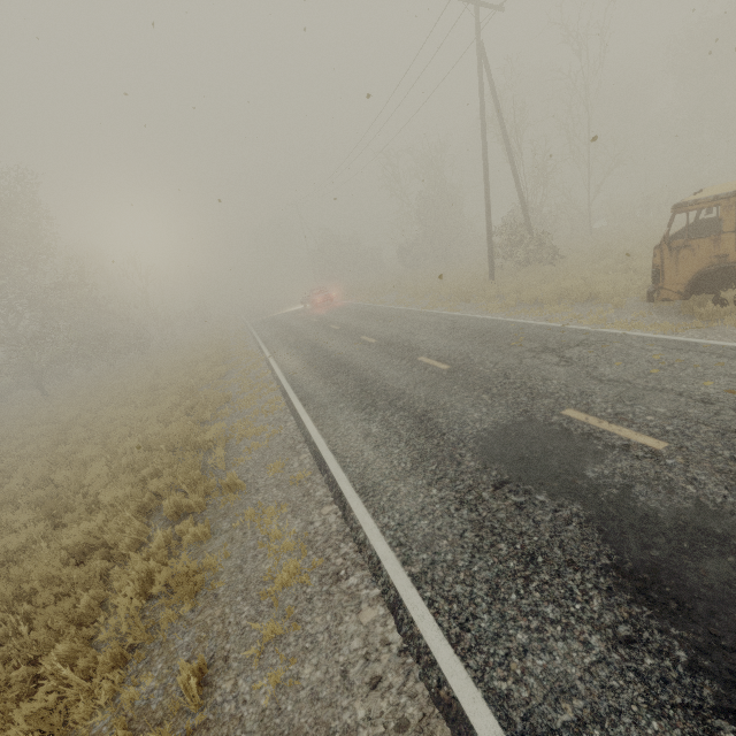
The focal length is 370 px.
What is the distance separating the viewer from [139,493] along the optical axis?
24.9 feet

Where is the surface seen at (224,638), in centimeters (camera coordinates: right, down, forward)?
(-163, 308, 419)

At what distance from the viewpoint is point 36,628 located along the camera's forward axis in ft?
17.0

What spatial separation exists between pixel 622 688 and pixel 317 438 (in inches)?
238

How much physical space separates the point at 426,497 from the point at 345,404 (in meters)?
4.28

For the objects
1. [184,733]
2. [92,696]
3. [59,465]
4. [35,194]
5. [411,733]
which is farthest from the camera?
[35,194]

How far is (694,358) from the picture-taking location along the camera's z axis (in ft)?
21.3

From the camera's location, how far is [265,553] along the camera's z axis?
530 centimetres

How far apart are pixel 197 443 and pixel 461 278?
650 inches

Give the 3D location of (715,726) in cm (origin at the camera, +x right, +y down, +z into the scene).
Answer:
(221, 227, 233)

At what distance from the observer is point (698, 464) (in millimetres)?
4211

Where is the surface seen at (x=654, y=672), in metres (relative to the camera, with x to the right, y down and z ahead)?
(2.08, 2.20, 2.66)

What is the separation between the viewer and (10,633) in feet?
16.1

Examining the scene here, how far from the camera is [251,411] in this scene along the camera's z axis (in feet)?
37.1

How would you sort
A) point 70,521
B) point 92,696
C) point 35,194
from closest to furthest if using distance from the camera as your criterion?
point 92,696 < point 70,521 < point 35,194

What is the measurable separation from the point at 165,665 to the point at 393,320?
1403cm

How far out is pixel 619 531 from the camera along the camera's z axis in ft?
12.2

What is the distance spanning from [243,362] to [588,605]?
17198 millimetres

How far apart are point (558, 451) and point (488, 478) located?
3.49ft

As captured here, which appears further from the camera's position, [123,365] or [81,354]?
[123,365]

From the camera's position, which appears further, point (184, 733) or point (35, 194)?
point (35, 194)

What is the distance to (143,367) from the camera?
2567 cm
